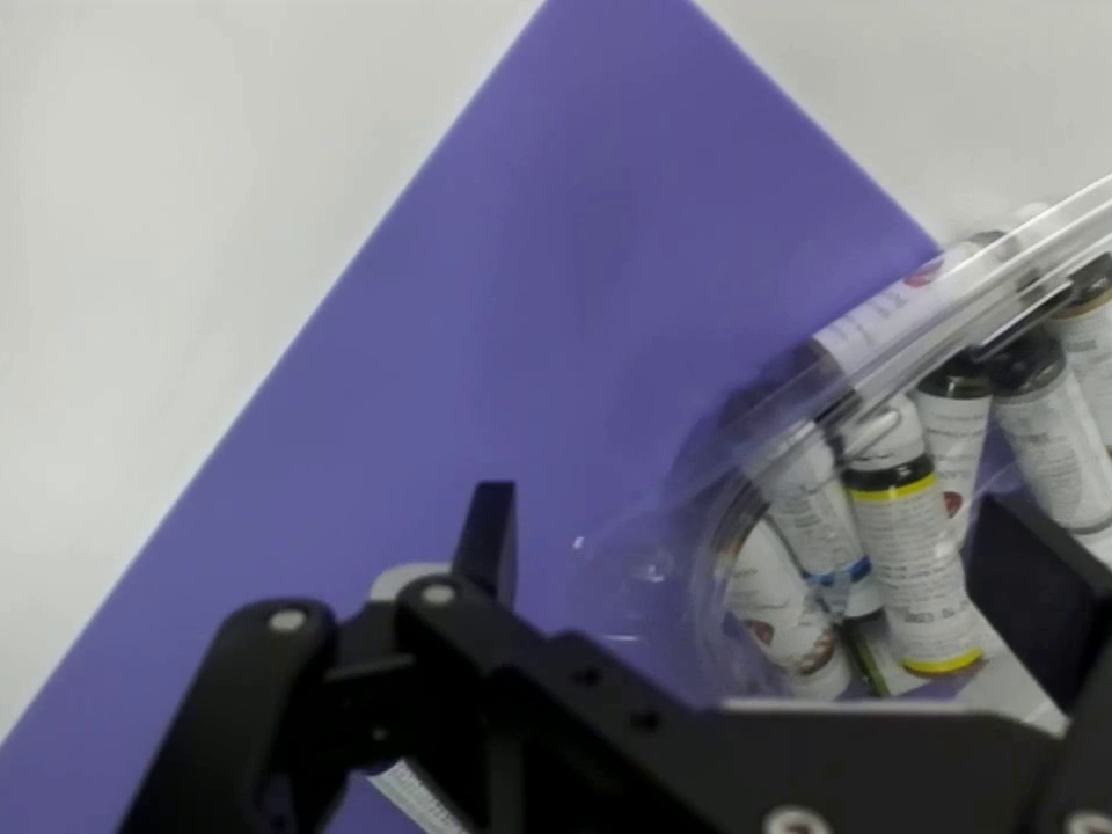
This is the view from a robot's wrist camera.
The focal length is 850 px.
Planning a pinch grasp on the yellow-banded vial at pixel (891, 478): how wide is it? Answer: 23 millimeters.
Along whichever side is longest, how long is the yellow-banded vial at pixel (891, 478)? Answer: 77 millimeters.
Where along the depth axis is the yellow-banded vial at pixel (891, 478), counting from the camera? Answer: 232 millimeters.
